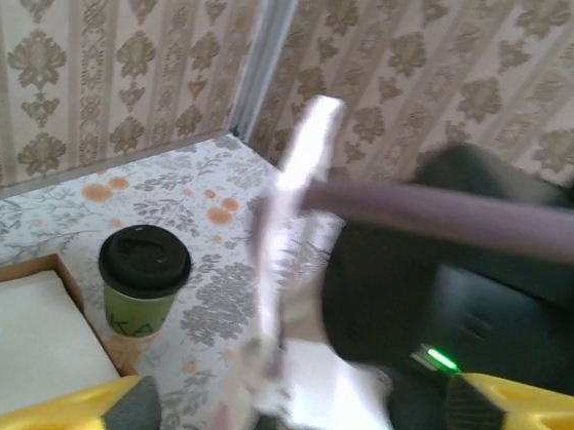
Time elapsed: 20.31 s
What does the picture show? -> A gripper camera view of a patterned tabletop with a green cup with a black lid, next to walls with ornate wallpaper, with blurry objects in the foreground.
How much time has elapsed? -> 20.31 s
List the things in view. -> A green cup with a black lid, a cardboard box with something white in it, a patterned tabletop, wallpapered walls, yellow gripper parts, and blurry white, purple and black objects.
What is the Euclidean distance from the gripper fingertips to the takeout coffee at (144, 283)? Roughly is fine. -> 309 mm, roughly.
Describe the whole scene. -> A tabletop with a grey and orange floral pattern sits in a corner between walls with beige and brown ornamental wallpaper. A green cup with a black lid stands near an open cardboard box on the left. Blurry white, purplish and black objects fill the right side, and yellow gripper parts show at the bottom.
